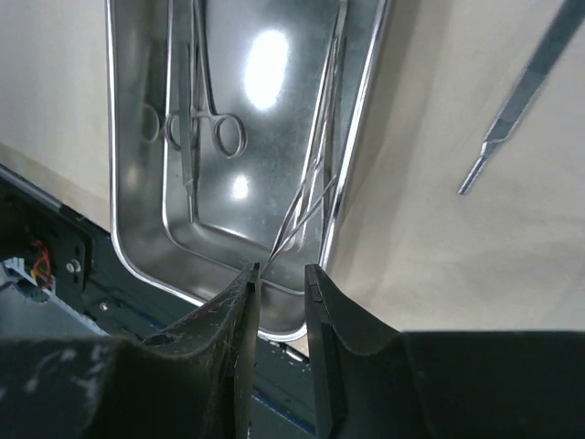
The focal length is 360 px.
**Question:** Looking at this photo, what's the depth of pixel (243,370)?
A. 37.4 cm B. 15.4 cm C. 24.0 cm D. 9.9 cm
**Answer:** D

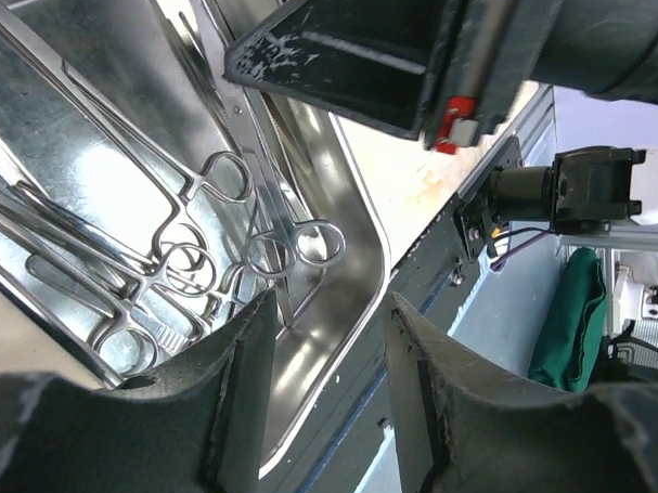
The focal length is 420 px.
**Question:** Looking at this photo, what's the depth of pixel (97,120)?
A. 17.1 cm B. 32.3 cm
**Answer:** A

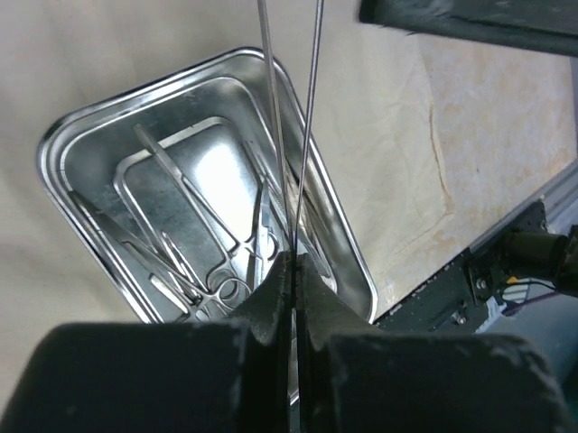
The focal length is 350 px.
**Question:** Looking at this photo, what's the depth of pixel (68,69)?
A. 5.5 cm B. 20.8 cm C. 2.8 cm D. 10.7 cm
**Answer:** B

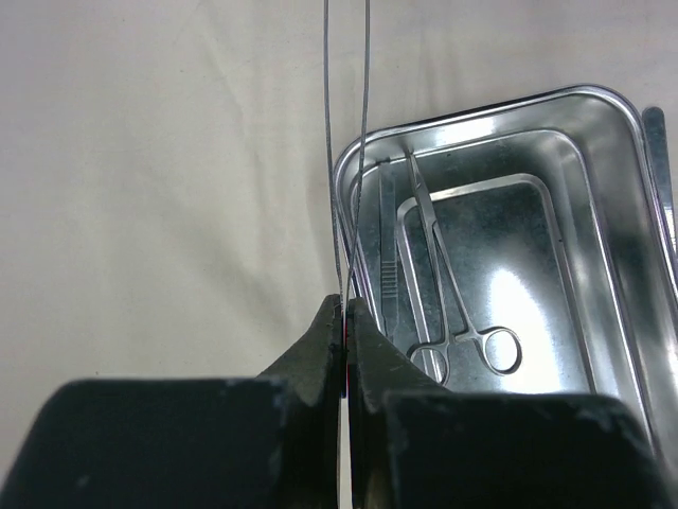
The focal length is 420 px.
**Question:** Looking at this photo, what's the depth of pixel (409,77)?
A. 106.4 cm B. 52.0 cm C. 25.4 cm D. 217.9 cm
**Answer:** C

